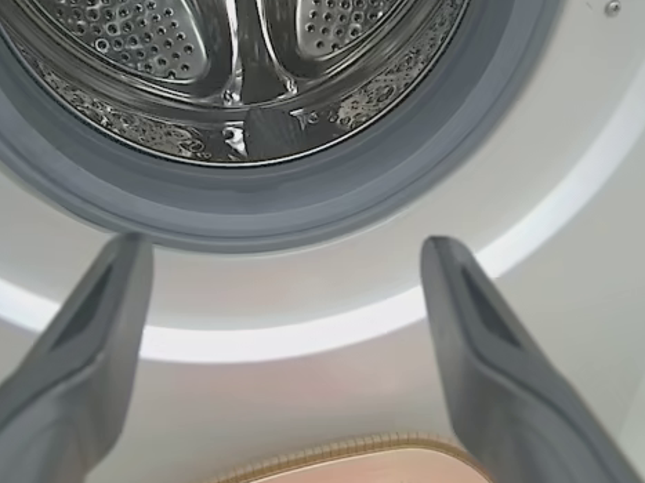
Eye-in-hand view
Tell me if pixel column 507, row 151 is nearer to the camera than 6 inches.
No
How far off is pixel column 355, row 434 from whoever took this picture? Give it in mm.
491
